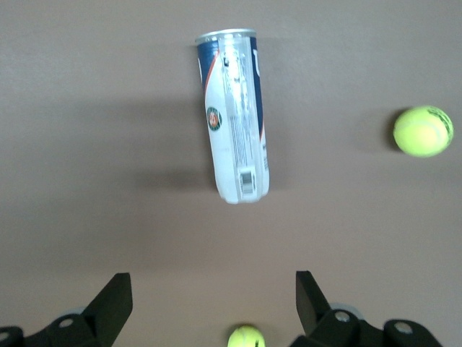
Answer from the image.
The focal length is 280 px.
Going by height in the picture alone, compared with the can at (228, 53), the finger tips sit lower.
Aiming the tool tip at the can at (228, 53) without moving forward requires 0.8 centimeters right and 17.5 centimeters up.
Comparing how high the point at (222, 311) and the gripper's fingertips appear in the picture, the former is lower.
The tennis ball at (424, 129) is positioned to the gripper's right.
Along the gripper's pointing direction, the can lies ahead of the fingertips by 16.5 centimeters.
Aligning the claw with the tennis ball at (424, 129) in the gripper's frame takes 25.4 centimeters right and 9.4 centimeters up.
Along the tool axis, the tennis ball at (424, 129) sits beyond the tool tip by 19.5 centimeters.
